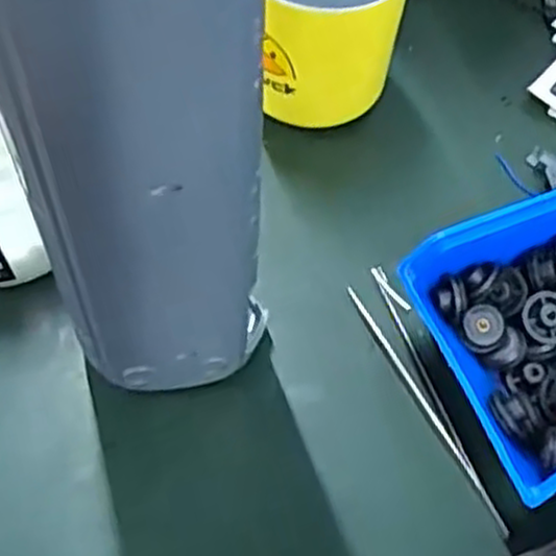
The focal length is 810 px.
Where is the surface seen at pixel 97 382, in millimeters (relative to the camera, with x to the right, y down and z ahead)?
(-80, 46, 389)

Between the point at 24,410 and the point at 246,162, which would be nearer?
the point at 246,162

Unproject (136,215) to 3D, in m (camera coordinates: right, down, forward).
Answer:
(-0.049, -0.023, 0.293)

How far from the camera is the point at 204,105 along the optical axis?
260 mm

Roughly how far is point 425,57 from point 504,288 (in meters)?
0.19

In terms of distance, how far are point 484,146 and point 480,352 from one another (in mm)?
141

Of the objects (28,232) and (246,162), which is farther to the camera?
(28,232)

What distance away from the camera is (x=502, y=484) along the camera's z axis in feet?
1.18

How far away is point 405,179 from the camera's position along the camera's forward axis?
45.3cm

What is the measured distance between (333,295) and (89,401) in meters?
0.12

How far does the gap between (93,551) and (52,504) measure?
26mm

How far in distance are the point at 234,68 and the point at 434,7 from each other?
318 mm

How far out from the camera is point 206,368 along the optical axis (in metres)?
0.37

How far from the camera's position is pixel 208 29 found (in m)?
0.23

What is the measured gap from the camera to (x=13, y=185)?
356mm

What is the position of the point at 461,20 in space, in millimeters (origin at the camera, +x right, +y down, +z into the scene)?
(122, -171, 511)

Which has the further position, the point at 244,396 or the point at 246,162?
the point at 244,396

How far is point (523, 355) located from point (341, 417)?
0.09 meters

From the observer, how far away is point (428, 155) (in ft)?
1.51

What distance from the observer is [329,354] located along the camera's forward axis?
398 millimetres

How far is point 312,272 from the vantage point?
41.5 centimetres
